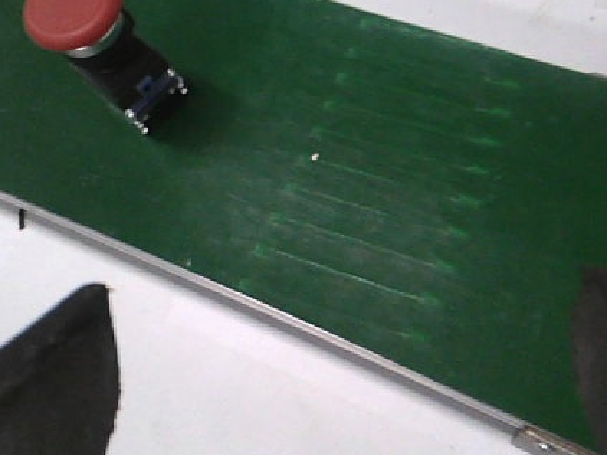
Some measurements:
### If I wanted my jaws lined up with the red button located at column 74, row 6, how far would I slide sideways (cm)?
Left 10.1 cm

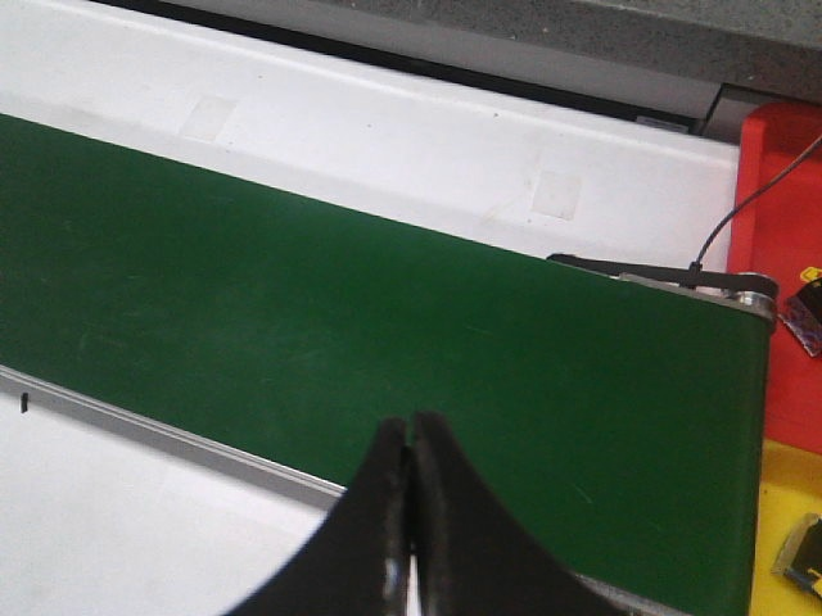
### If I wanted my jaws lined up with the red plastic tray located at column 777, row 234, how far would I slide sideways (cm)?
Right 24.0 cm

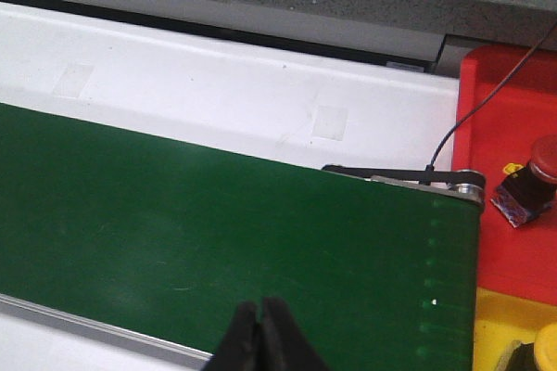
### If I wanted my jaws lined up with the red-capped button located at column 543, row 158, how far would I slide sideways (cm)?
Right 20.0 cm

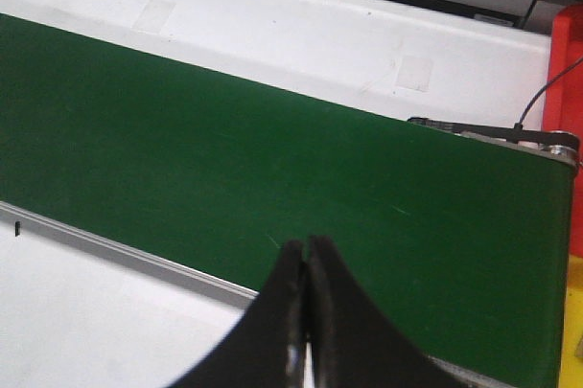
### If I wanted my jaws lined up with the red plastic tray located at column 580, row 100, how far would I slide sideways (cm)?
Right 24.1 cm

